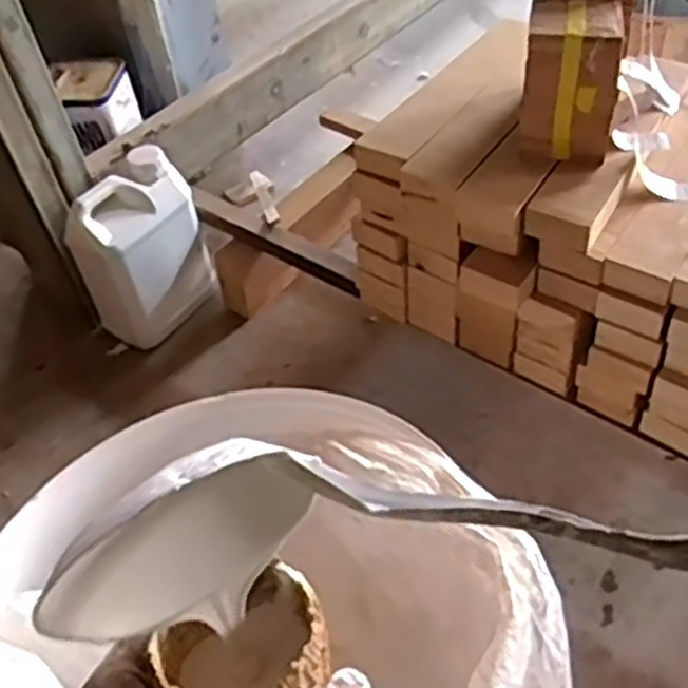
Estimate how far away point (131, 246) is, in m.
0.973
